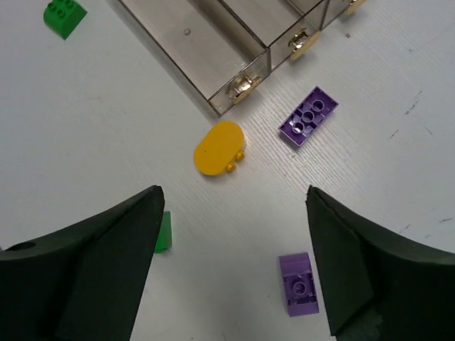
Q1. If the photo is flipped horizontally, on which side of the purple lego located at (x=318, y=105) would the small green studded plastic brick located at (x=64, y=13) appear: left or right?
A1. Right.

Q2. If the camera pans right, will the purple lego located at (x=318, y=105) drift toward the middle of the frame?
A2. Yes.

Q3. Once the picture is rotated 180 degrees, which would have the smaller top-origin y pixel value, the purple lego located at (x=318, y=105) or the small green studded plastic brick located at (x=64, y=13)?
A3. The purple lego.

Q4. If detections are sorted by top-left-origin y in descending order, which comes first, the purple lego located at (x=318, y=105) or the small green studded plastic brick located at (x=64, y=13)?
A4. The purple lego.

